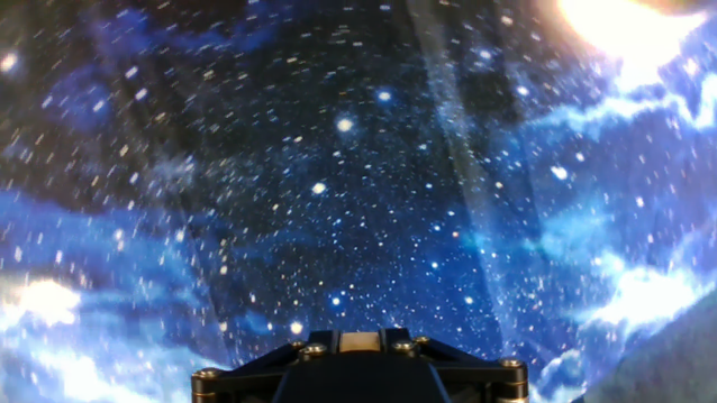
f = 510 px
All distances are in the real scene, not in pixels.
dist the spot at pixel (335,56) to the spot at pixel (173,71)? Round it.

13 centimeters.

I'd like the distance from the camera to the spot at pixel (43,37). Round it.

40 centimeters.

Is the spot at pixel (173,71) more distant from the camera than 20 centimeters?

Yep.

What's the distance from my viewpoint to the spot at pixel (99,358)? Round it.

41 centimeters.

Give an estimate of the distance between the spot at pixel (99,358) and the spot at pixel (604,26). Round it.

46 centimeters.

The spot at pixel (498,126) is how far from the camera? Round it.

38 centimeters.

